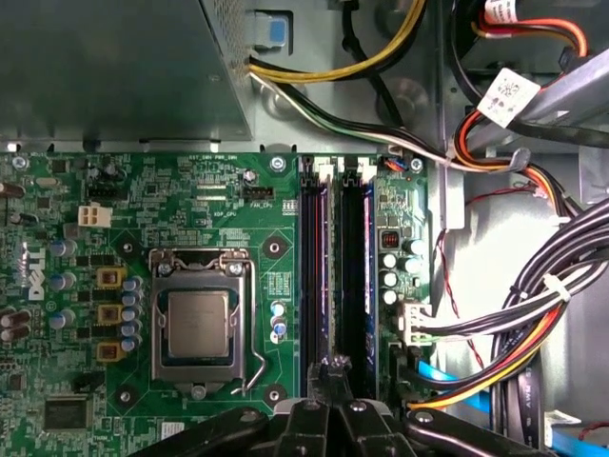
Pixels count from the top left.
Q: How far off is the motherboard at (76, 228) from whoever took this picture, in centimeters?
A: 18.9 cm
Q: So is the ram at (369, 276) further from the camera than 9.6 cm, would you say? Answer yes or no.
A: yes
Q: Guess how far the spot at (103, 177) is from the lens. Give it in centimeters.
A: 19.0 cm
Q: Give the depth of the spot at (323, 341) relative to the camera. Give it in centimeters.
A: 19.1 cm
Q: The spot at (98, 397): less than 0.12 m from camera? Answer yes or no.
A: no
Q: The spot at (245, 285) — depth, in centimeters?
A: 19.2 cm
